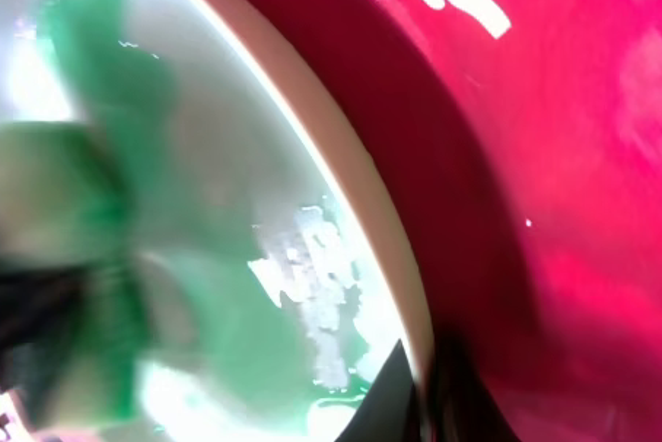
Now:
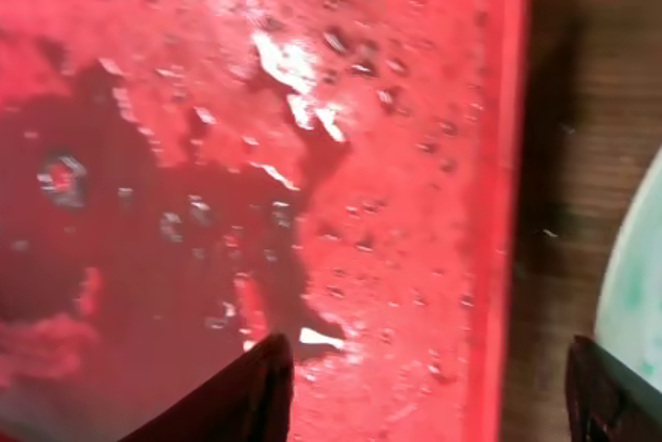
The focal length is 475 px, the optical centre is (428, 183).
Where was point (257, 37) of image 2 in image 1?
out of view
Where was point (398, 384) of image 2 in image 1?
out of view
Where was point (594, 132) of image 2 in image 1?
out of view
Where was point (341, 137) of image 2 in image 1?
out of view
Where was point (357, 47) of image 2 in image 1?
out of view
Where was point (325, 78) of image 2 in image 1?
out of view
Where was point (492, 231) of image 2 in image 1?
out of view
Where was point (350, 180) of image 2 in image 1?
out of view
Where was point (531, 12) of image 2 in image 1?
out of view
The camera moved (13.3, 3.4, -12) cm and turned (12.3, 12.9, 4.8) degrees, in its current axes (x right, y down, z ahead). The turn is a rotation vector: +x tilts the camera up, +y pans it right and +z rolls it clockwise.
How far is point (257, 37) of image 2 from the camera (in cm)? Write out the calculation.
Same point in image 1: out of view, so can't triangulate
Estimated depth ≈ 16.0 cm
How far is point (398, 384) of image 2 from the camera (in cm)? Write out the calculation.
Same point in image 1: out of view, so can't triangulate
Estimated depth ≈ 16.8 cm
